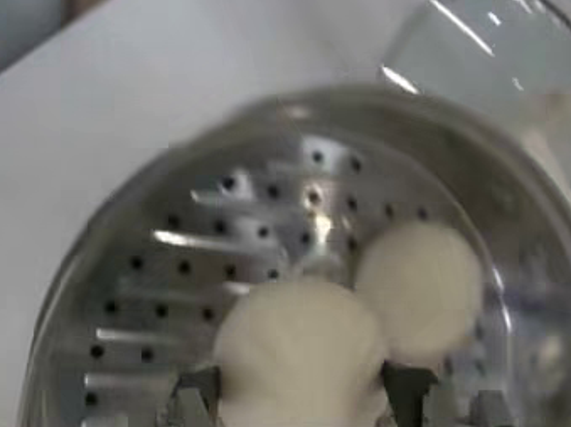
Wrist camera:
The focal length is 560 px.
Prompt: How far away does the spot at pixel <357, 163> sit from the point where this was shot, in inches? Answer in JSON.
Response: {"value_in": 12.8}

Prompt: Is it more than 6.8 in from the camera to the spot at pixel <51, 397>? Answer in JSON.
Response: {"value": true}

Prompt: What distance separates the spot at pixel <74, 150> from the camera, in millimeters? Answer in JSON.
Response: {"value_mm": 413}

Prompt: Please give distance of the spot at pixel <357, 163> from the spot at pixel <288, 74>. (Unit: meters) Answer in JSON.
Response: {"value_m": 0.179}

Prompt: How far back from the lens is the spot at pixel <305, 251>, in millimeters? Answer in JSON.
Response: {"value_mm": 313}

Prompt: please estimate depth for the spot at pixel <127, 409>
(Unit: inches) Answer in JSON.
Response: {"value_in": 10.7}

